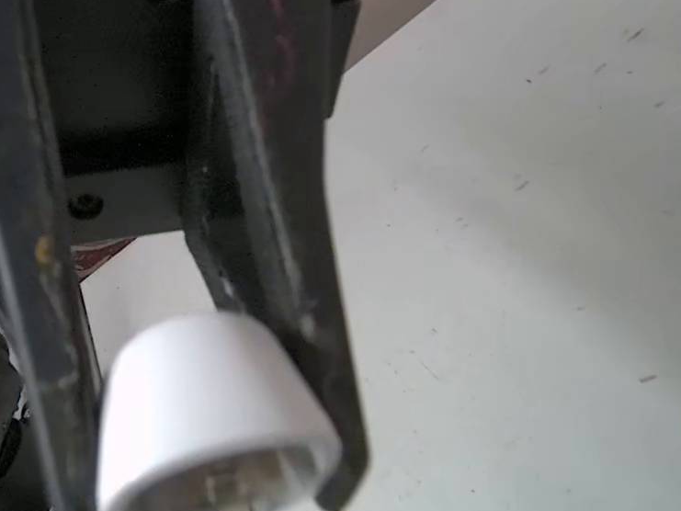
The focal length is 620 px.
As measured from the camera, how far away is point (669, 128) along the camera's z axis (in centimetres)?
45.3

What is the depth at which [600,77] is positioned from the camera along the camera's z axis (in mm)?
511

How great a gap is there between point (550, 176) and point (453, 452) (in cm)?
19.9

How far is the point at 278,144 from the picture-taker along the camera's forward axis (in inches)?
3.18

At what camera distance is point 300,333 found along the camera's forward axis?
0.239 ft

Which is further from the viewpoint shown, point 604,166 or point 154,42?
point 604,166

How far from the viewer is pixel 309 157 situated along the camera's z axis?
8.2 cm

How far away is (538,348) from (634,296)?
0.180 feet

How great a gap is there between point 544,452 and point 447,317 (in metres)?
0.10

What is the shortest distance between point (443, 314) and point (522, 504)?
4.79 inches

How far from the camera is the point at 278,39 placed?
0.09 metres

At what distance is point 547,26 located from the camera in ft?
1.91

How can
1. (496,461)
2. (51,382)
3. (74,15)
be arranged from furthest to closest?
1. (496,461)
2. (74,15)
3. (51,382)

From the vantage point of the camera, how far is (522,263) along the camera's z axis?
1.397 feet

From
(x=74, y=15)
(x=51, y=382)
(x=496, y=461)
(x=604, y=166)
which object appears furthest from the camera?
(x=604, y=166)

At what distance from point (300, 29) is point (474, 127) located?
46.2 centimetres

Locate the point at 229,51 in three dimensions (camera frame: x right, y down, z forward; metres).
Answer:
(-0.016, -0.027, 0.085)

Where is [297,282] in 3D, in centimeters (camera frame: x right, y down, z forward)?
(-0.6, 0.3, 7.4)

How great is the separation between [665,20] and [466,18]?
176mm

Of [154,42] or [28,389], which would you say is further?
[154,42]

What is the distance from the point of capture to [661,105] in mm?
469

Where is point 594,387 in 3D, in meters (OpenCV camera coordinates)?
(0.121, 0.062, 0.357)
